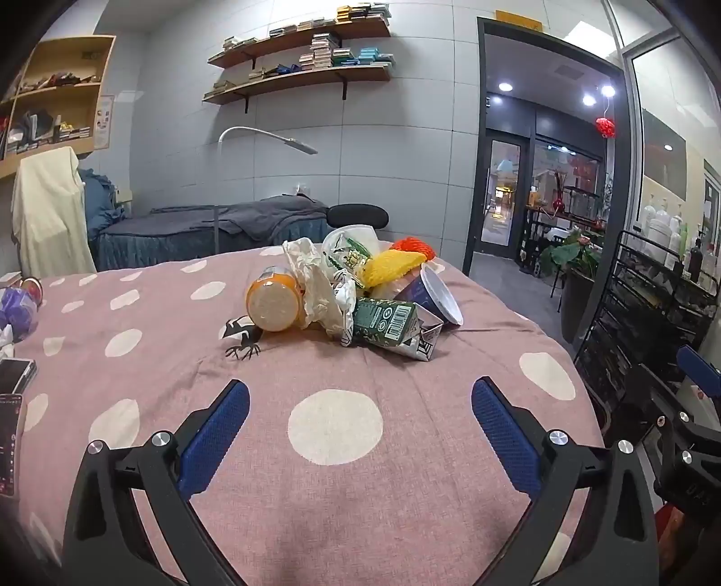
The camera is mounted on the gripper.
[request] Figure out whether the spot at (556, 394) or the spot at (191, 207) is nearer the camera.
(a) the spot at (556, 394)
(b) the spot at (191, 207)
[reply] (a)
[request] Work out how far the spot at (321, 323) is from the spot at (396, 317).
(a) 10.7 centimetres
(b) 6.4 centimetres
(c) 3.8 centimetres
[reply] (a)
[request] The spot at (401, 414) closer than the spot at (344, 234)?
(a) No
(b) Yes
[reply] (b)
